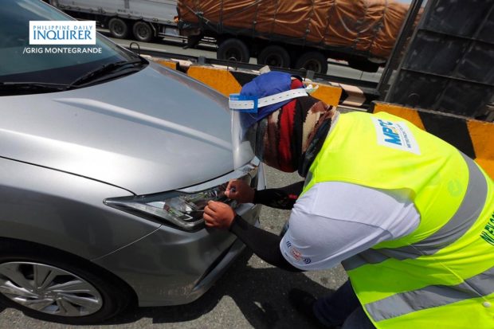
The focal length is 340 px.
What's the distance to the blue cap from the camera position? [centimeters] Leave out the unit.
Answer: 105.6
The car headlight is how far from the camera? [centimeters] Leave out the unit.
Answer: 129.6
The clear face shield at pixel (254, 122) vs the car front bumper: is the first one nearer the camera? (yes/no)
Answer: yes
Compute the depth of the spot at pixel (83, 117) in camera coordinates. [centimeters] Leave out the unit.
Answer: 133.8
